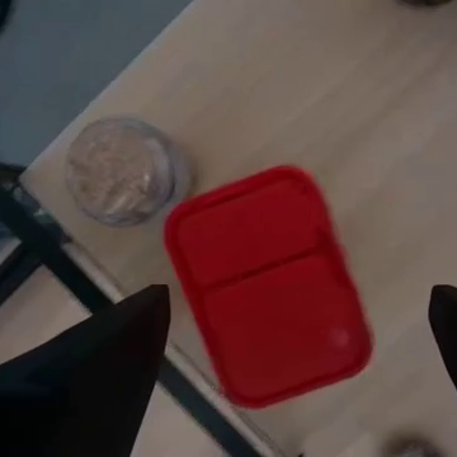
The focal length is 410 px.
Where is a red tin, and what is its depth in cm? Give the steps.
Pixel: (265, 282)
Edges: (230, 182), (306, 391)
Size in pixels = √((306 − 230)² + (391 − 182)²) = 222 px
Real size ≈ 6.5 cm
Distance from the camera = focal length × real size ÷ size in pixels = 410 × 6.5 ÷ 222 = 12.0 cm
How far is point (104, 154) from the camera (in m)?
0.140
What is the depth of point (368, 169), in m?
0.195
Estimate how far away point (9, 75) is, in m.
1.085
